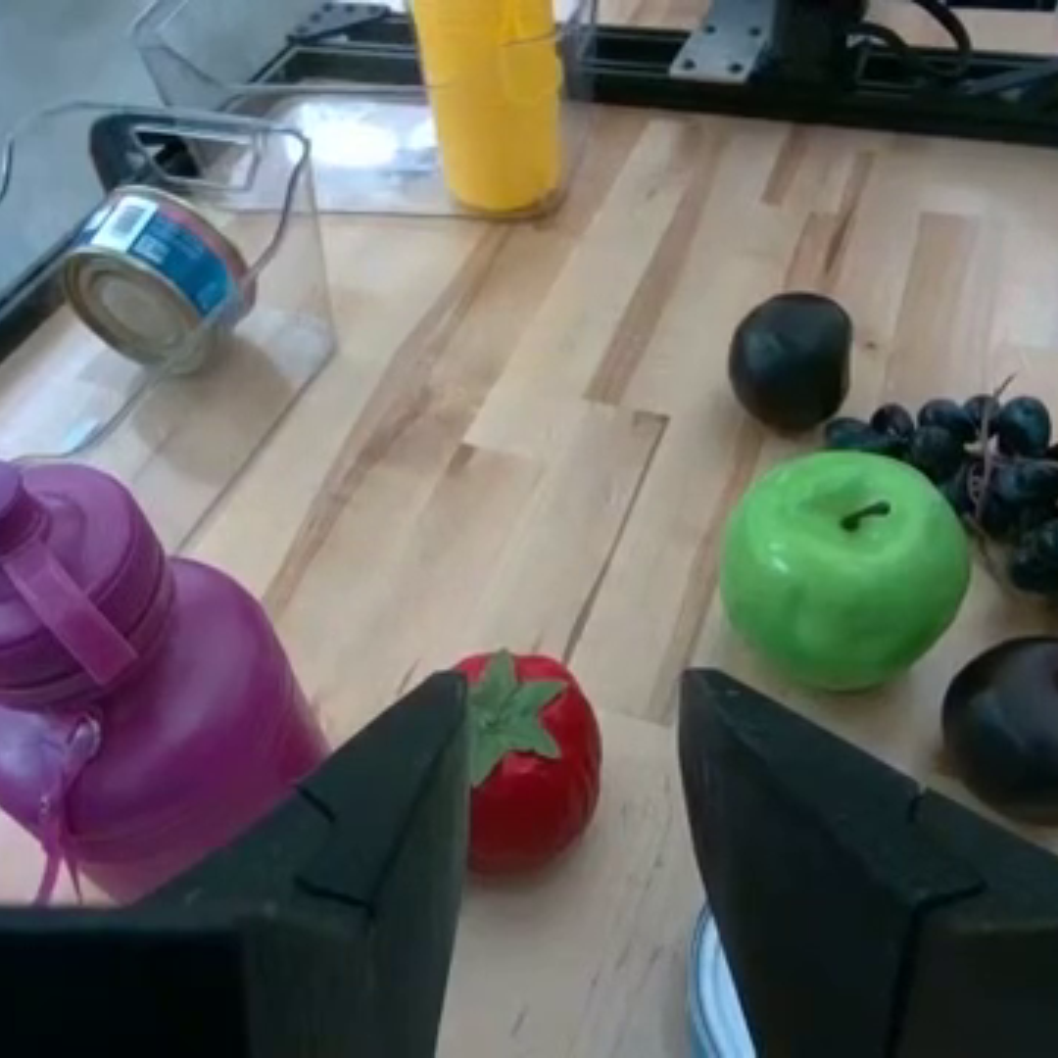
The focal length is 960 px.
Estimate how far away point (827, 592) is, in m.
0.296
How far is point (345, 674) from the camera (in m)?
0.369
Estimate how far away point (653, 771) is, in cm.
33.0
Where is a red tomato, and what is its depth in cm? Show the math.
Pixel: (521, 756)
Edges: (523, 654), (539, 868)
Size in pixels = sqrt((539 - 523)^2 + (868 - 654)^2) = 215 px
Actual size: about 6.4 cm
Distance from the camera = focal length * actual size / size in pixels = 960 * 6.4 / 215 = 28.6 cm
